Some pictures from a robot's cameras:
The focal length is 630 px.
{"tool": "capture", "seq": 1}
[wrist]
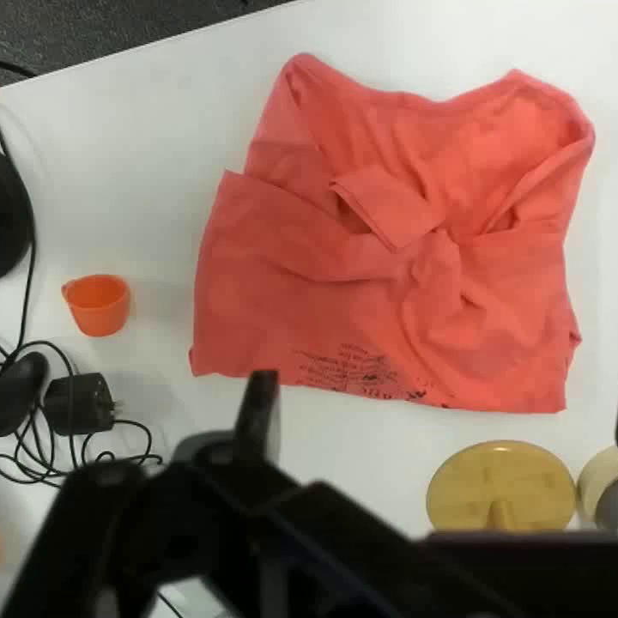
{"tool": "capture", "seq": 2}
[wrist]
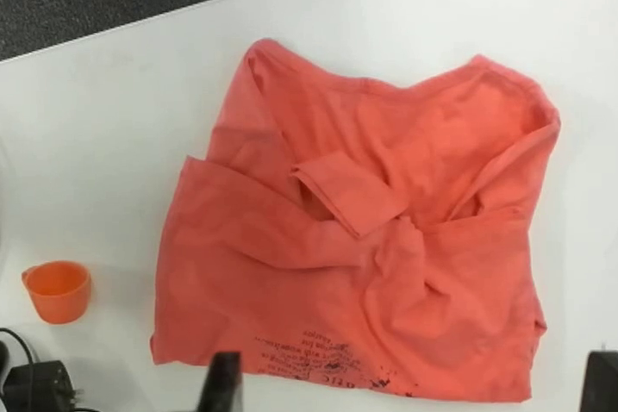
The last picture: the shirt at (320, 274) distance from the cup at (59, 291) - 10.1 inches
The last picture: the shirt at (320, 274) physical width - 12.8 inches
